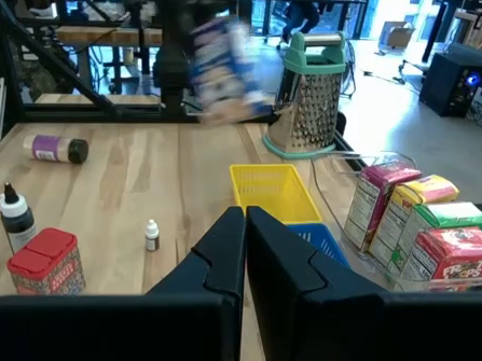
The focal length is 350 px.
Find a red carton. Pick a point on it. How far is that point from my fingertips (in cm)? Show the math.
Where the fingertips would meet: at (251, 226), depth: about 10.9 cm
Red carton: at (43, 267), depth: about 35.4 cm
Ahead = object depth - fingertip depth = 35.4 - 10.9 = 24.5 cm
Right of the fingertips: about -18.8 cm
Down from the fingertips: about 8.4 cm
Total distance = sqrt(ahead^2 + right^2 + down^2) = sqrt(24.5^2 + (-18.8)^2 + 8.4^2) = 32.0 cm
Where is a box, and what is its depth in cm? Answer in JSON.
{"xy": [379, 178], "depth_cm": 45.8}
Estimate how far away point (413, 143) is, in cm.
266.1
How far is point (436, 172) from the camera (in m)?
2.32
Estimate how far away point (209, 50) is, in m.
0.43
